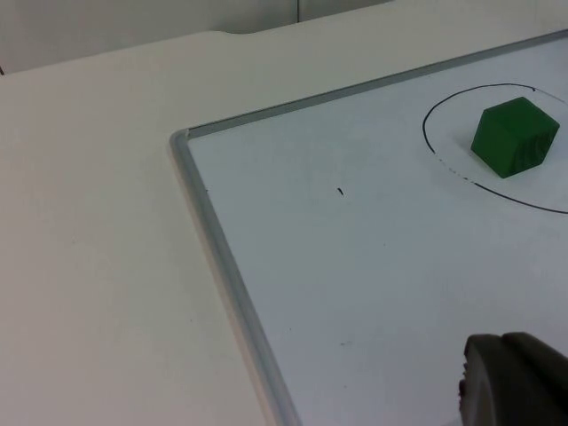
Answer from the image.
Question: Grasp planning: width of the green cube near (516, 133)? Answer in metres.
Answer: 0.076

